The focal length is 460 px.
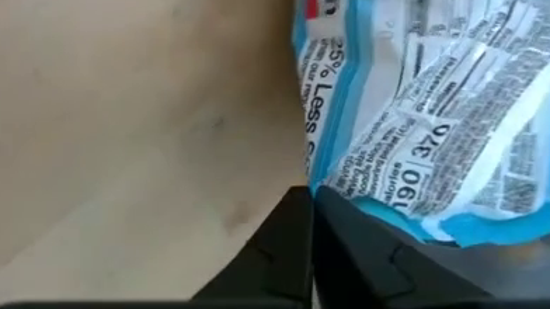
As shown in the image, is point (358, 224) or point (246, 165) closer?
point (358, 224)

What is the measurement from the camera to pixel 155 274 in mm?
114

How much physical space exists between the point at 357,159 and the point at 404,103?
17 mm

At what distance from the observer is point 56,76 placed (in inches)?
3.15

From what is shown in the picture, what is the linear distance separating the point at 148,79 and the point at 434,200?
0.07m

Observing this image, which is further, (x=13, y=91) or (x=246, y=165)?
(x=246, y=165)

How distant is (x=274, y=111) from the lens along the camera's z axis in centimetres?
12.2

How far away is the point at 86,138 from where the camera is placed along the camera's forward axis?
89 mm

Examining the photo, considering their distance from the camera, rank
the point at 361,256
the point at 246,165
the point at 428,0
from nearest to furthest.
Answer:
1. the point at 361,256
2. the point at 428,0
3. the point at 246,165

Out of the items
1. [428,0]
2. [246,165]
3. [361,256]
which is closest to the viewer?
[361,256]

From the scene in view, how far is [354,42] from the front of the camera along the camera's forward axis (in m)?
0.10

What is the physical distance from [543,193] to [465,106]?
0.145 feet

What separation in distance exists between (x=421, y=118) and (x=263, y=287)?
0.06m

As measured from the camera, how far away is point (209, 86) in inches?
4.10

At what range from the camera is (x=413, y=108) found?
104 mm

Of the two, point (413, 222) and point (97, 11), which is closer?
point (97, 11)

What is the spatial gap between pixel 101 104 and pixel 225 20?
0.108 ft

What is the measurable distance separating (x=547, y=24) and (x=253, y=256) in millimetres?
90

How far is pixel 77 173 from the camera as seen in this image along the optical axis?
9.0 cm

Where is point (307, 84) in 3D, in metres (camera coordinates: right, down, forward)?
(0.008, -0.016, 0.105)

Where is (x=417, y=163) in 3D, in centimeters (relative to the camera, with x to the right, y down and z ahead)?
(3.3, 0.2, 10.8)

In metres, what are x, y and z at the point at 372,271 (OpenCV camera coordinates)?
(0.014, 0.017, 0.066)

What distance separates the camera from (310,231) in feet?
0.27
